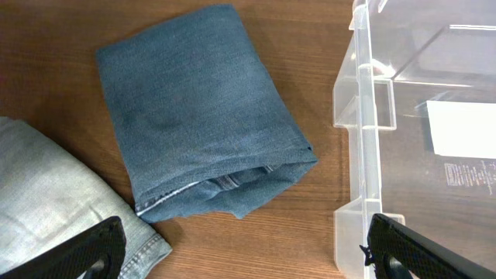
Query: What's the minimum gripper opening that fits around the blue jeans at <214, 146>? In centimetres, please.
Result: 18.5
